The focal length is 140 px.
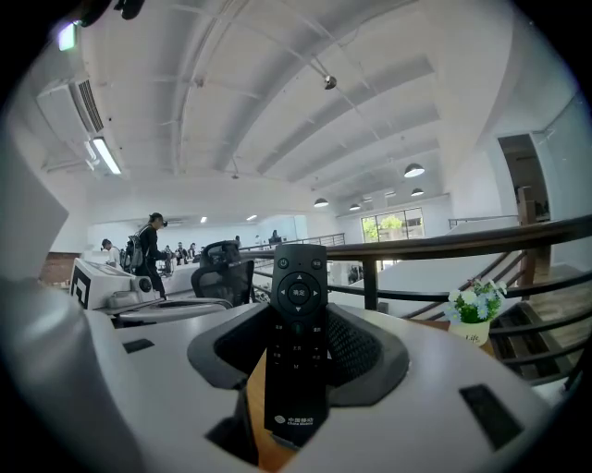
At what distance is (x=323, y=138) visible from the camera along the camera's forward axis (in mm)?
3170

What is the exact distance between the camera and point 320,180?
201.70 inches

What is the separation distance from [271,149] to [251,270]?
3.593 meters

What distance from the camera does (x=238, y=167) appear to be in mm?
3847

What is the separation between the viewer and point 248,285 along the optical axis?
3.464ft

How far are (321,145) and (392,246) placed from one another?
3.942 meters

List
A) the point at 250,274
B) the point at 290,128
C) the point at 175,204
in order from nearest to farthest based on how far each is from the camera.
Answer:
1. the point at 250,274
2. the point at 290,128
3. the point at 175,204

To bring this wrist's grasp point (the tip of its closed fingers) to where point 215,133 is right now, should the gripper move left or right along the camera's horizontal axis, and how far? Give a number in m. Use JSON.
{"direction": "left", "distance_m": 1.780}

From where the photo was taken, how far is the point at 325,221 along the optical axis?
5836 millimetres

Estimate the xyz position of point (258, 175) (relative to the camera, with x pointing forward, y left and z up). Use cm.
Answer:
(445.7, 129.8, 208.8)

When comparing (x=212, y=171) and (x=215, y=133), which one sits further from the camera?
(x=212, y=171)

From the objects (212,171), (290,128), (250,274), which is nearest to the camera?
(250,274)

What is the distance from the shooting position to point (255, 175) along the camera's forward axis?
4405 mm

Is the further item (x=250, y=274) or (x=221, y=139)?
(x=221, y=139)

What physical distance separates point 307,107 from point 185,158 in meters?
3.178

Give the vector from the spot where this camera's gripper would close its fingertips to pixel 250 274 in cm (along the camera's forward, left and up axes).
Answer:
(95.2, 36.0, -24.2)

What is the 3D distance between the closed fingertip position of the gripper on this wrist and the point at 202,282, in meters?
0.806

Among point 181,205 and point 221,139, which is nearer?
point 221,139

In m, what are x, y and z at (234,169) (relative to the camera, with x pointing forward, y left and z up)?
(3.902, 1.930, 2.109)

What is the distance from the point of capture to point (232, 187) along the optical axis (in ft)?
13.531

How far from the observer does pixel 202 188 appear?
3.652 metres

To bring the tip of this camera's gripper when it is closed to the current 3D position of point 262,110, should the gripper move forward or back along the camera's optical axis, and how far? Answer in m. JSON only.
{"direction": "forward", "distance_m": 1.944}

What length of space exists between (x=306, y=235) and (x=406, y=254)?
5.006 metres

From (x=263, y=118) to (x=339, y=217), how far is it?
4746mm

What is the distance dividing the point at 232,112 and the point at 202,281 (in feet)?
10.198

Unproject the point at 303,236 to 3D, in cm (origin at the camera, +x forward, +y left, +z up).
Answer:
(547.2, -27.4, 1.8)

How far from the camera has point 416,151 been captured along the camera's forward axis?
3135 mm
